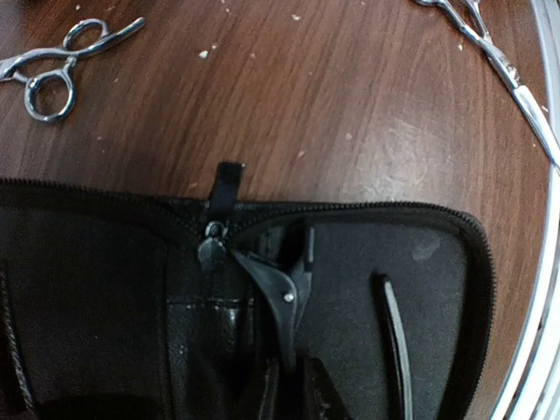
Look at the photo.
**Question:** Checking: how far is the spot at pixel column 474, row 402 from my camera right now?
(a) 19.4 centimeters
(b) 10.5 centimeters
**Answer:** b

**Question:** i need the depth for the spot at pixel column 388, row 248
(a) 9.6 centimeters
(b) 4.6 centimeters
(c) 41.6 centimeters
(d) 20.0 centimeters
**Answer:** a

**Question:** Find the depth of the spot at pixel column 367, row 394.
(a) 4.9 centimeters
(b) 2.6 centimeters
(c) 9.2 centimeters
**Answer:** c

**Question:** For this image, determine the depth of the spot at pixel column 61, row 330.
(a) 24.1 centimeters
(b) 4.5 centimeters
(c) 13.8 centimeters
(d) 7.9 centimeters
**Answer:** d

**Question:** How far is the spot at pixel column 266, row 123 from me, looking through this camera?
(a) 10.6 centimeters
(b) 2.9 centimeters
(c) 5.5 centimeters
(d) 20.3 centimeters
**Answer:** a

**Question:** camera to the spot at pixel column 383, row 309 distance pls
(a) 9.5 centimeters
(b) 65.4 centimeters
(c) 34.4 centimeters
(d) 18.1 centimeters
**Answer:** a

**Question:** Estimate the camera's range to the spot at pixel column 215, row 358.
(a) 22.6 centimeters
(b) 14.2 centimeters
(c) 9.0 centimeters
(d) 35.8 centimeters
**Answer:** c

